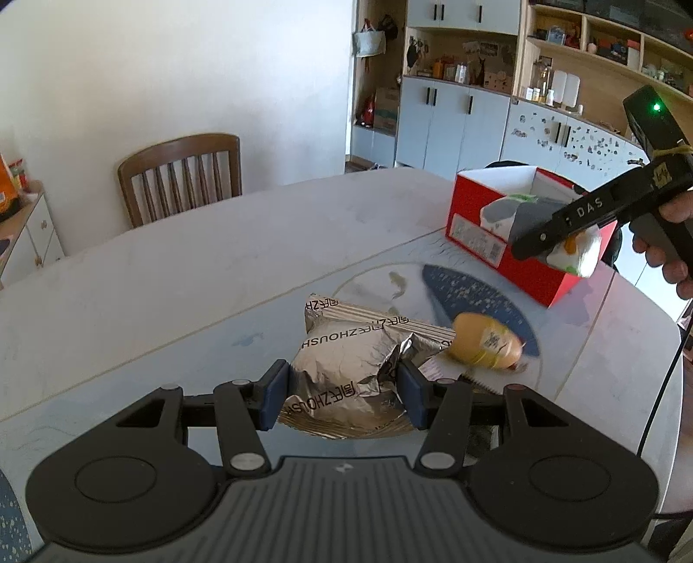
Weighing the point at <318, 360> against the point at <240, 420> for camera distance, the nearer is the point at <240, 420>.
Weighing the point at <252, 58> against the point at <370, 132> for camera distance, the nearer is the point at <252, 58>.
Weighing the point at <394, 461> against the point at <223, 124> for camera distance, the nearer is the point at <394, 461>.
The photo places the point at <402, 96> at a depth of 2.373 metres.
The point at <223, 124> and the point at <240, 420> are 1.226 metres apart.
